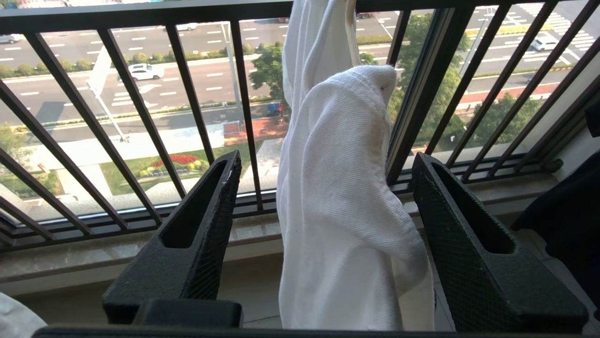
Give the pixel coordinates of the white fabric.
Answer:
[337, 202]

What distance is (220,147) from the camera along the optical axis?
0.849 meters
